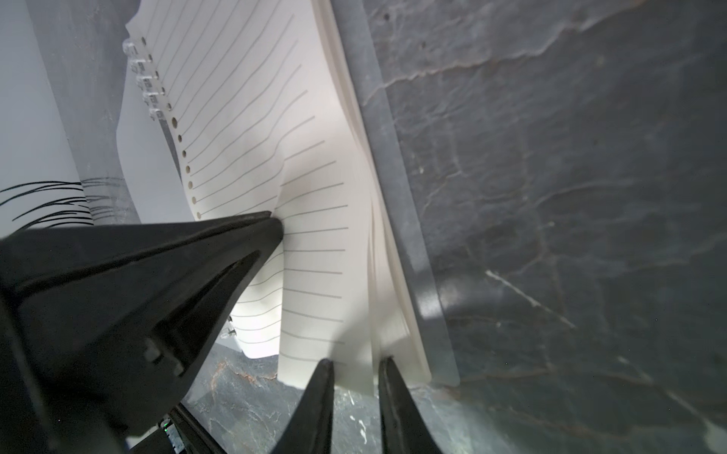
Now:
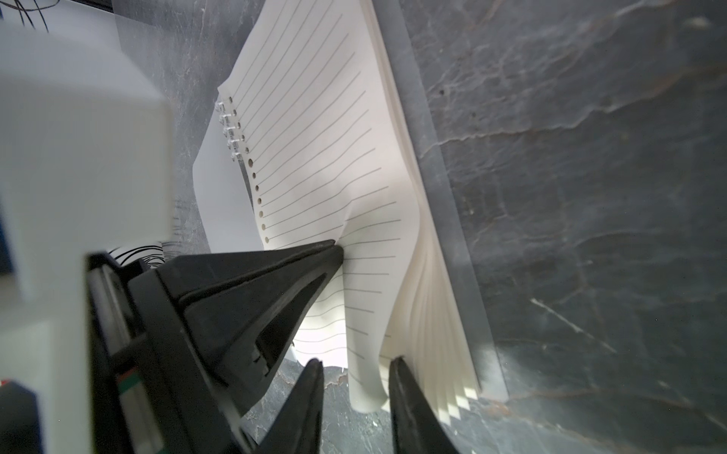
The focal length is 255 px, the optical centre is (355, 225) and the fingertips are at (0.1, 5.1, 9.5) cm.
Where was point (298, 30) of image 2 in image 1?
out of view
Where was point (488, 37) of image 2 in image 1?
out of view
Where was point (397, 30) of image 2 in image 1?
out of view
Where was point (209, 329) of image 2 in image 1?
[58, 328]
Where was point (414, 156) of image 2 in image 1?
[355, 102]
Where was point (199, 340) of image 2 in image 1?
[38, 344]
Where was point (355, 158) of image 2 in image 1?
[286, 106]
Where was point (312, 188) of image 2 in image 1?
[244, 149]
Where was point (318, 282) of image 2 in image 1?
[249, 261]
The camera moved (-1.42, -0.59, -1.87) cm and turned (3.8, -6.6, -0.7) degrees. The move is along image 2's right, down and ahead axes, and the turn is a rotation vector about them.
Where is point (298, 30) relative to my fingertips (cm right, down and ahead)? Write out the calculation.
Same point in image 1: out of view, so can't triangulate
Estimated depth: about 13.7 cm
Right of the camera: about -3.1 cm
Down from the camera: about -9.8 cm
From the fingertips = (right, down, depth) - fingertips = (-3.1, -9.8, 13.7) - (0.1, 5.1, 9.5) = (-3.2, -14.9, 4.2) cm
Between the fingers? no
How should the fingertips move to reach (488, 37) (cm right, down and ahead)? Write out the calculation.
Same point in image 1: out of view, so can't triangulate
Estimated depth: about 8.5 cm
Right of the camera: about 4.5 cm
Down from the camera: about -5.9 cm
From the fingertips = (right, down, depth) - fingertips = (4.5, -5.9, 8.5) - (0.1, 5.1, 9.5) = (4.4, -11.0, -1.0) cm
Between the fingers? no
